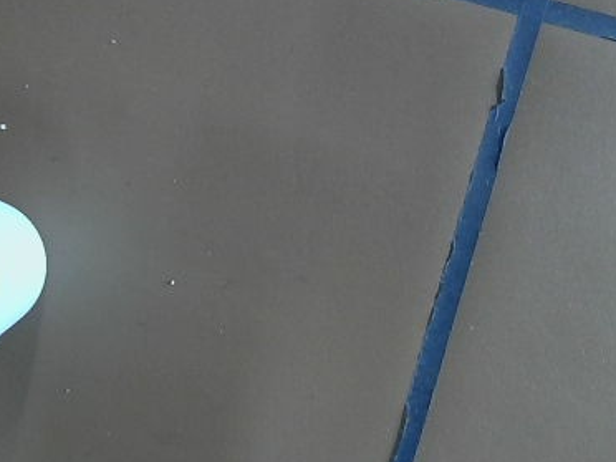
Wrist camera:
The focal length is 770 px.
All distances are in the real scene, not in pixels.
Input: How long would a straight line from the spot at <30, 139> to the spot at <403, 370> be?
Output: Roughly 18.9 centimeters
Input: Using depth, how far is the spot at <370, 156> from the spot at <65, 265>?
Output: Roughly 13.9 centimeters
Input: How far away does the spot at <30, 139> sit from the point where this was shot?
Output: Roughly 32.7 centimeters
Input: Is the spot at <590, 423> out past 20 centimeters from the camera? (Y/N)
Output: Y
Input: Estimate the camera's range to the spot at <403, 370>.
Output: Roughly 32.9 centimeters
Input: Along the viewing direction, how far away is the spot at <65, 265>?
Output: Roughly 32.8 centimeters
